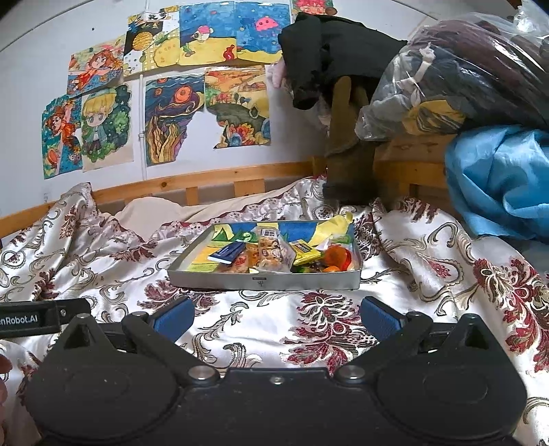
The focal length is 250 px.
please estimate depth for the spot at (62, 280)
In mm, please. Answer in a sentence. From where the picture was taken, the spot at (62, 280) is about 411 mm away.
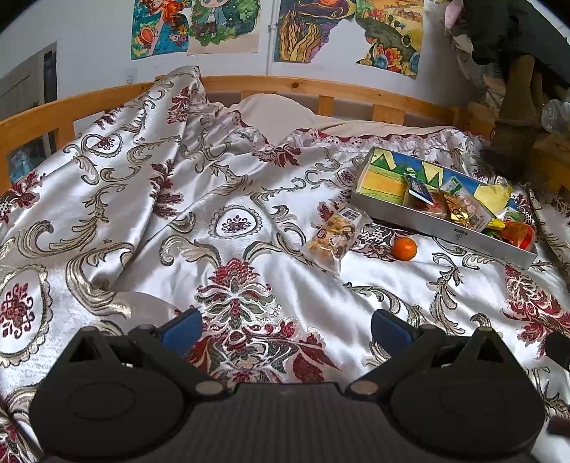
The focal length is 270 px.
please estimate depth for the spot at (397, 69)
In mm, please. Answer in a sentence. From where the picture was taken, the spot at (397, 69) is about 743 mm away.
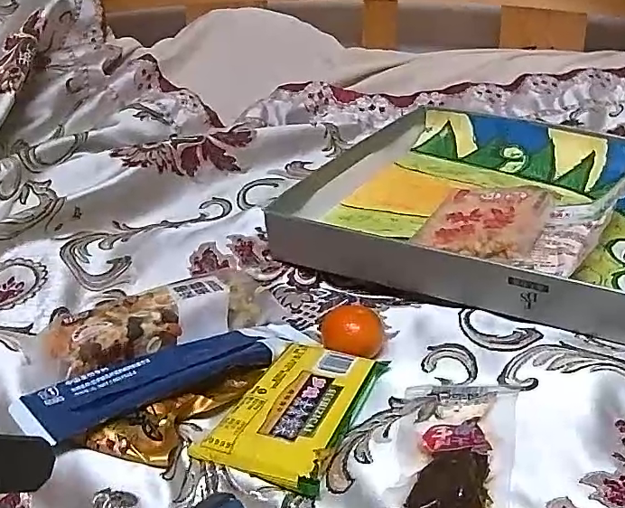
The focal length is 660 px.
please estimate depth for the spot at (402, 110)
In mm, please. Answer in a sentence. From where the picture was taken, the spot at (402, 110) is about 801 mm away.
